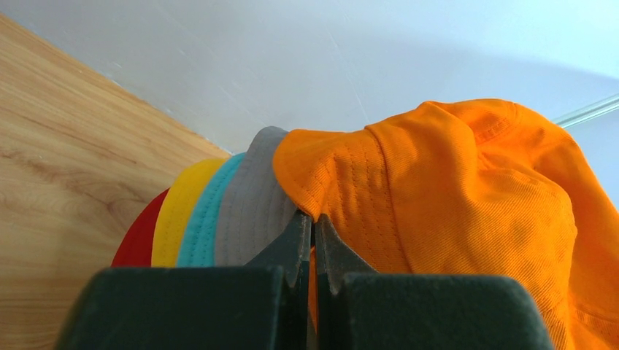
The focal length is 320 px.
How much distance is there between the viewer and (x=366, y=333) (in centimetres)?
3.1

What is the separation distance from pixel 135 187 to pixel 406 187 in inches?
10.99

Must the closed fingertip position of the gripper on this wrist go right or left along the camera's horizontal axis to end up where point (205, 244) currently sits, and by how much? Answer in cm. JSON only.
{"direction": "left", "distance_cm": 4.6}

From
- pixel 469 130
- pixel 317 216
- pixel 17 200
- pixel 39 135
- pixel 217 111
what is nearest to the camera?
pixel 317 216

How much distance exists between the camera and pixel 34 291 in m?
0.199

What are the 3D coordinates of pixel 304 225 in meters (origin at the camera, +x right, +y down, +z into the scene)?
(-0.004, 0.018, 0.117)

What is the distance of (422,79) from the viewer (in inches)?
20.34

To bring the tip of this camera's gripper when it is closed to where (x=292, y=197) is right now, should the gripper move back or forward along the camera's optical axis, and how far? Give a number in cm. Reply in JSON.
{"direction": "back", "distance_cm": 2.4}

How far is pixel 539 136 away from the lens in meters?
0.174

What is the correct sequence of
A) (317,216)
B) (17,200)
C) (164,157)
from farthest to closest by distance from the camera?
(164,157) → (17,200) → (317,216)

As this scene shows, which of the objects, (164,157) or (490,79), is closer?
(164,157)

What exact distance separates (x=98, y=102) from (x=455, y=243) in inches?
13.55

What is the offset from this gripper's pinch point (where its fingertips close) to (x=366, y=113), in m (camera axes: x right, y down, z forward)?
(0.092, -0.133, 0.410)

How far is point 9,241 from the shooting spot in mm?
197

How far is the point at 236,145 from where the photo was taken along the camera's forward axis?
1.719ft

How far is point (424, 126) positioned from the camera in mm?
147

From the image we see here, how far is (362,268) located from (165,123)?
390 mm

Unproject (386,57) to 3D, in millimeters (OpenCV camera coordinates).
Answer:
(101, -171, 444)

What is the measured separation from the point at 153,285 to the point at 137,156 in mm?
346

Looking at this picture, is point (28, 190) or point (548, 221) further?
point (28, 190)

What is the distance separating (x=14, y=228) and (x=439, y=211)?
0.847ft

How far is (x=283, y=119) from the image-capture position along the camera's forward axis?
1.639 ft

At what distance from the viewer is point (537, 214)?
0.130m

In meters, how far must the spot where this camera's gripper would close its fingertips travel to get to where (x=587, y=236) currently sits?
0.139

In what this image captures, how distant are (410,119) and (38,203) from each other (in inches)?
10.15

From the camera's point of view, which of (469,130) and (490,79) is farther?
(490,79)

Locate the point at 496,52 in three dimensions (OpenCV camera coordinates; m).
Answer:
(0.295, -0.206, 0.509)
